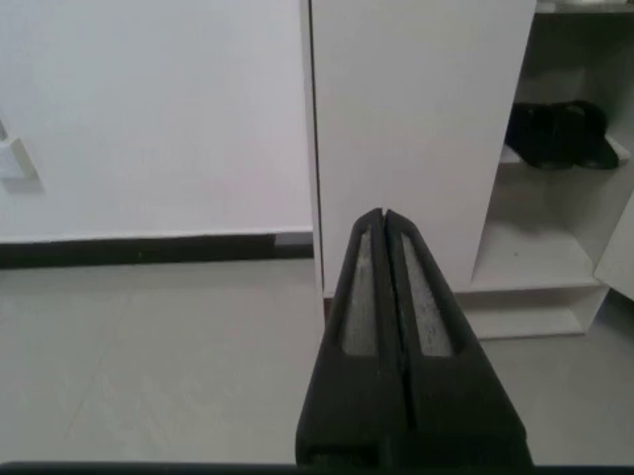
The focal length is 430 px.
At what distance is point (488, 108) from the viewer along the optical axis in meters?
0.50

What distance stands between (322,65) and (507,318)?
581 millimetres

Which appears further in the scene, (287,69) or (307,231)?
(307,231)

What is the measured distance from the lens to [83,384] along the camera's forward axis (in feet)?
2.46

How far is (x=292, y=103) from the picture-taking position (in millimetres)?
759

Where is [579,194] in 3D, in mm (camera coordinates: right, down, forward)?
(473, -78, 751)

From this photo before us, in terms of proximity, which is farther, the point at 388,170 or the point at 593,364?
the point at 593,364

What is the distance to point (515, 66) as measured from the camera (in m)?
0.47

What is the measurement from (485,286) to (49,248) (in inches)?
33.72

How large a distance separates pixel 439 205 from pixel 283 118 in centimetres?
34.2

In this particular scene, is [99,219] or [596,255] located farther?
[99,219]

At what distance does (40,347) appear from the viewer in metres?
0.81

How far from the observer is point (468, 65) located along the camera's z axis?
0.47 meters

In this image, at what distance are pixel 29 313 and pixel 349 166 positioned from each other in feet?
2.38

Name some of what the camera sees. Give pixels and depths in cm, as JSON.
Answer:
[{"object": "black slippers", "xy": [562, 132], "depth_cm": 63.2}]

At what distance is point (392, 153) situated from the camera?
0.53 m

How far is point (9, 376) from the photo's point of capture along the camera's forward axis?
772 mm

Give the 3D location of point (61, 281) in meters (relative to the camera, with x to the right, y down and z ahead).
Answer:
(-0.525, 0.092, 0.935)
